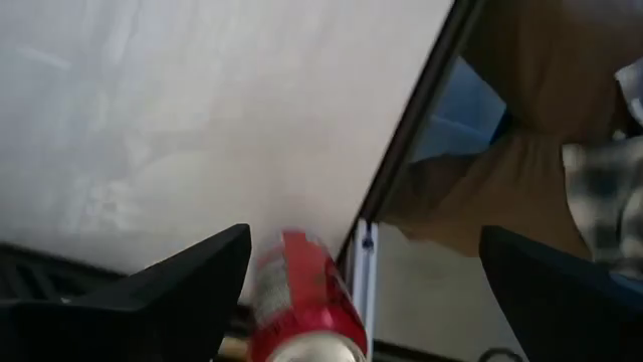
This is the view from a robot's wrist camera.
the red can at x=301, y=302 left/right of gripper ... Left.
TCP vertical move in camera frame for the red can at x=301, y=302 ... Down.
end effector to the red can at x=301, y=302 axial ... 41 millimetres.
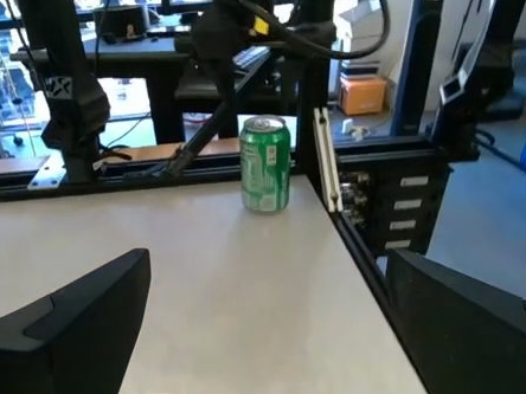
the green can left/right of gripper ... Right.
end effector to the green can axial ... 367 millimetres.
